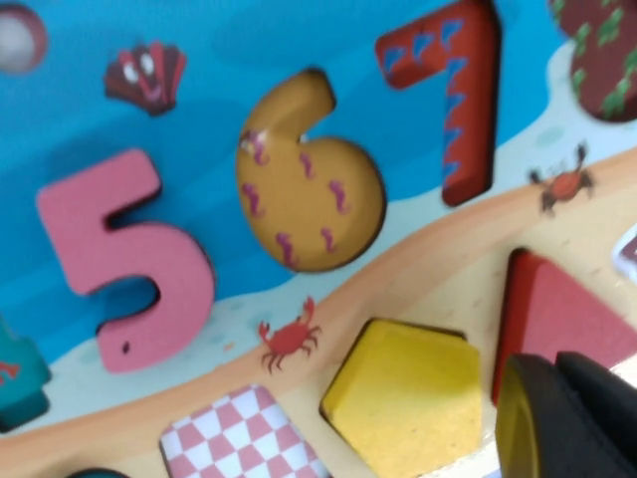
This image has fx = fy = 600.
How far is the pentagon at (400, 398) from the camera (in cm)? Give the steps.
Real size ≈ 3.7 cm
Endpoints: (322, 398), (482, 398)
Size in the image = 482 - 322 = 160 px
Depth = focal length × real size / size in the image = 600 × 3.7 / 160 = 13.9 cm
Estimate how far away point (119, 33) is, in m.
0.121
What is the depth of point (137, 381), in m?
0.132
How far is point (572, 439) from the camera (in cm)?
8.4
